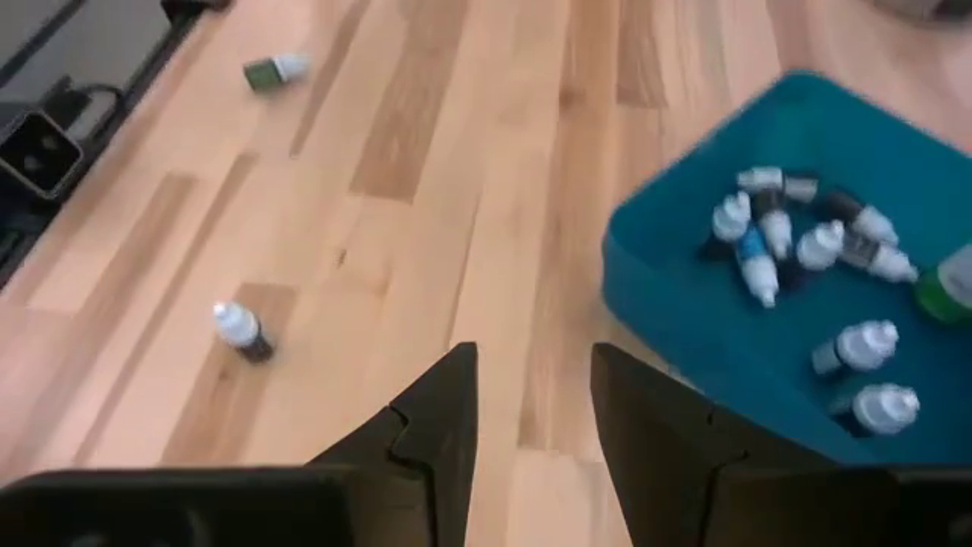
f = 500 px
Input: If one arm comes in from the left edge of the photo and another from the right, which arm is farther from the small white-capped bottle seen at 731,215, left or right?
Output: left
Input: If the tiny white-capped bottle seen at 757,266 were knocked straight sideways toward the farther of the photo's left and right edges, which edge would it head for, right or left?
Output: left
Input: Want the tiny white-capped bottle seen at 757,266 closer to the image centre? Push it from which side, left or right?
Output: right
